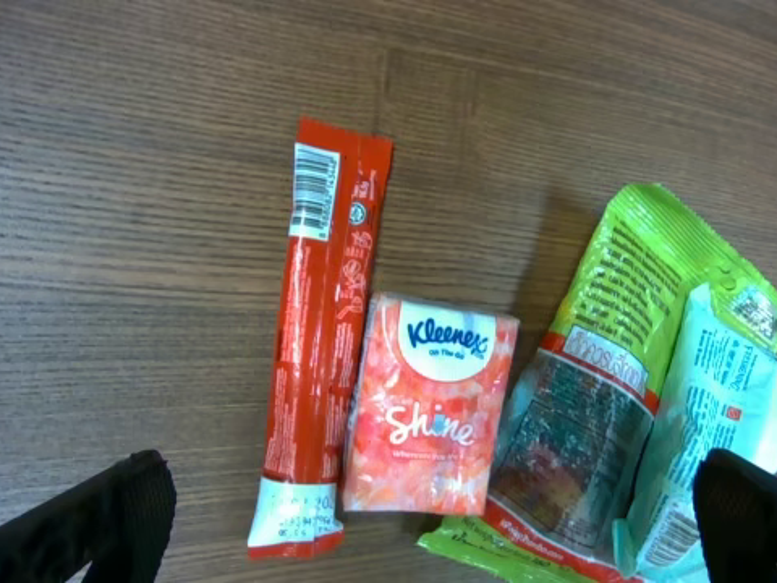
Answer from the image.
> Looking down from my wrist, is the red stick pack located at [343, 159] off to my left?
yes
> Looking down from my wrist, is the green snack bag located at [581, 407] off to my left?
no
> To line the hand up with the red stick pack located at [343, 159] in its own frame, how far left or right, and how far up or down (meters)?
In the gripper frame, pointing the fingers straight at the red stick pack located at [343, 159] calls for a shift of 0.033 meters left and 0.032 meters up.
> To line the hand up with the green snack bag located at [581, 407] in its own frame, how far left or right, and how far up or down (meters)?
The in-plane displacement from the gripper axis to the green snack bag located at [581, 407] amounts to 0.058 meters right and 0.059 meters down.
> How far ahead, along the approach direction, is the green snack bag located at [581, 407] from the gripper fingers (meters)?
Depth-wise, along the approach, the green snack bag located at [581, 407] lies in front of the fingers by 0.096 meters.
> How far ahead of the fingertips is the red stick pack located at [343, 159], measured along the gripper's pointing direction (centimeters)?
Ignoring sideways offset, the red stick pack located at [343, 159] is ahead of the fingertips along the tool axis by 11.9 centimeters.
